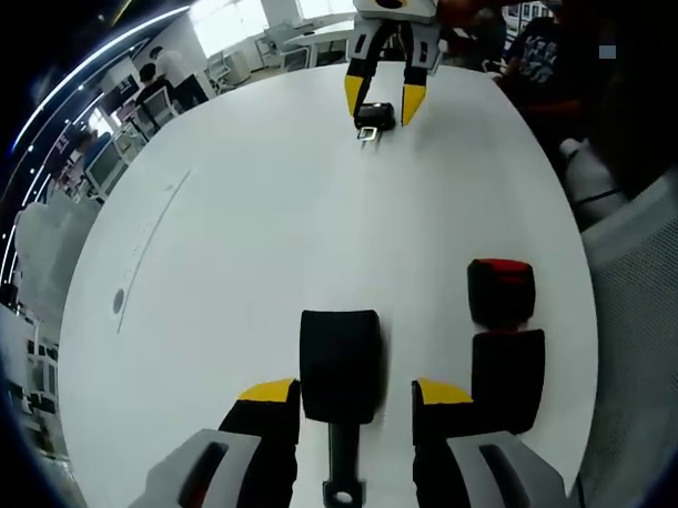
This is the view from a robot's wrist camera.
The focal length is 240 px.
**Question:** Give me the range from the camera to the surface at <192, 244>. Measure in centimetres. Return JSON.
**Answer:** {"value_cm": 24.3}

**Question:** Give me the range from the camera to the surface at <182, 296>. Measure in centimetres. Return JSON.
**Answer:** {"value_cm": 21.2}

**Question:** Give me the range from the camera to the surface at <416, 170>. Measure in centimetres. Return JSON.
**Answer:** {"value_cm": 22.7}

**Question:** Give me the range from the camera to the surface at <172, 237>. Measure in centimetres. Return JSON.
**Answer:** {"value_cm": 26.1}

